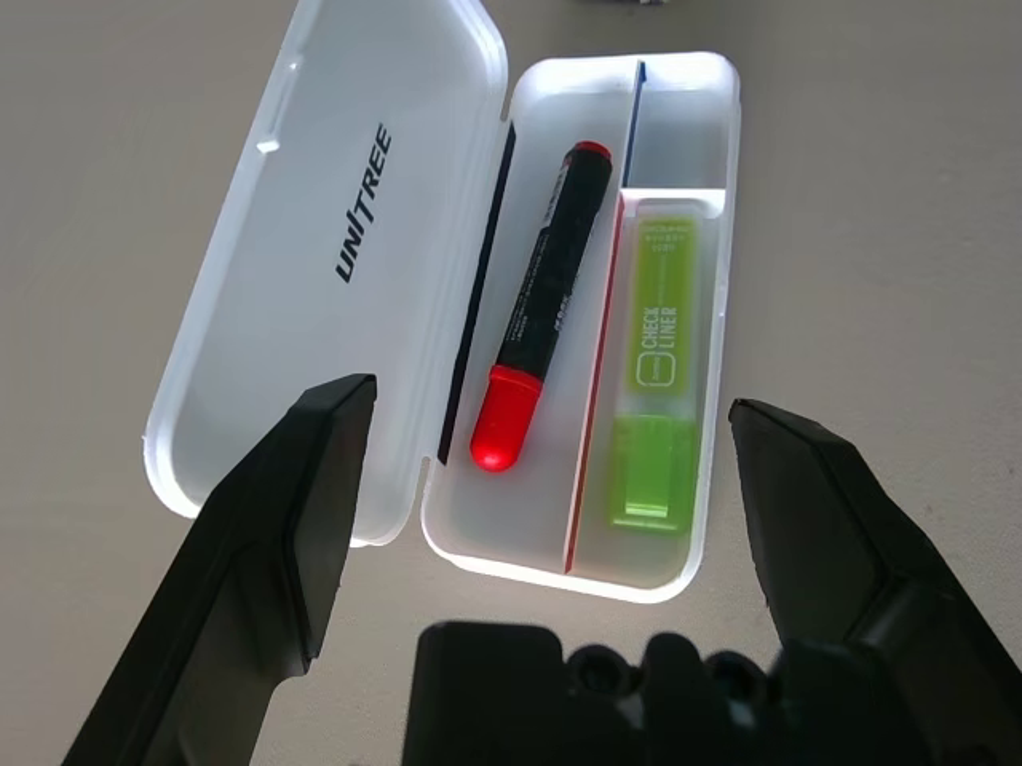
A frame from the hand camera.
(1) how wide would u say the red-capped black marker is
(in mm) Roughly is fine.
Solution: 17 millimeters
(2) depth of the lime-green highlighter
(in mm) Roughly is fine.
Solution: 199 millimeters
